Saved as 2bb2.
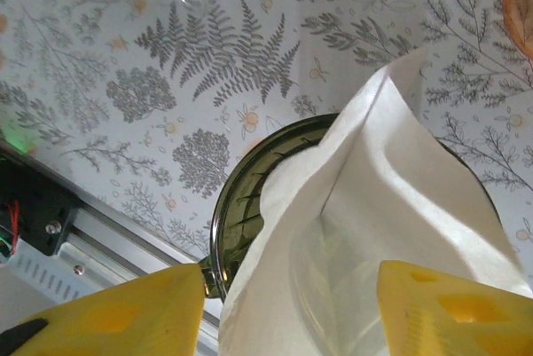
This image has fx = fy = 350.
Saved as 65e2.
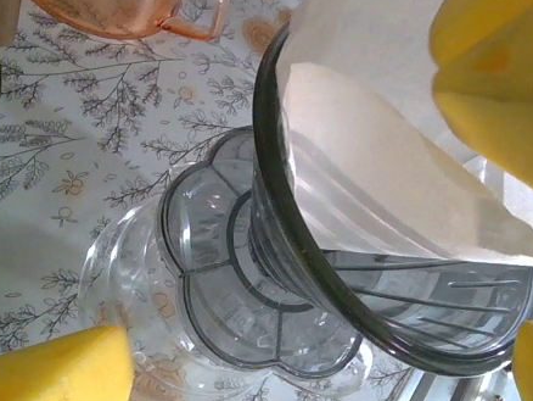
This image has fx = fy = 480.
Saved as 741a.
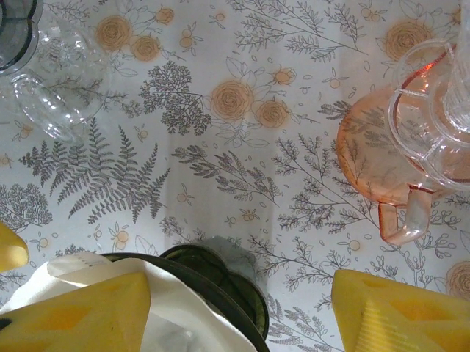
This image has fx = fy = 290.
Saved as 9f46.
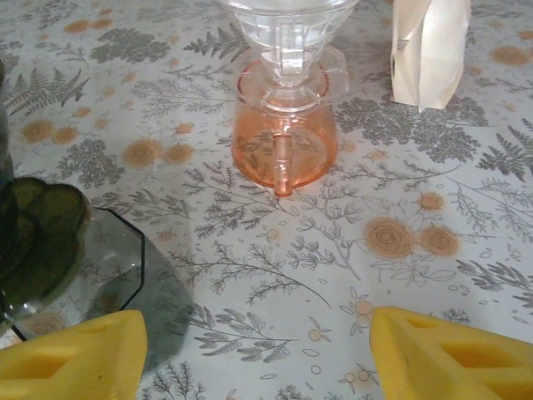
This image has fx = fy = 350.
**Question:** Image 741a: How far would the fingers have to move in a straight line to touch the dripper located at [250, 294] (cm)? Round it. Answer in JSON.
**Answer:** {"estimate_cm": 8}

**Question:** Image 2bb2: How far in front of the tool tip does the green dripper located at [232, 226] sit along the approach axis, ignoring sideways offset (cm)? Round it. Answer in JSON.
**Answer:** {"estimate_cm": 4}

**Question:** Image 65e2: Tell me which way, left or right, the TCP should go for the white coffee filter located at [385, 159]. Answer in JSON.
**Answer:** {"estimate": "right"}

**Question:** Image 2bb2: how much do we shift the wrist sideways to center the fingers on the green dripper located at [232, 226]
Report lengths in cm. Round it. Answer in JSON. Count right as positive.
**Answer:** {"right_cm": -2}

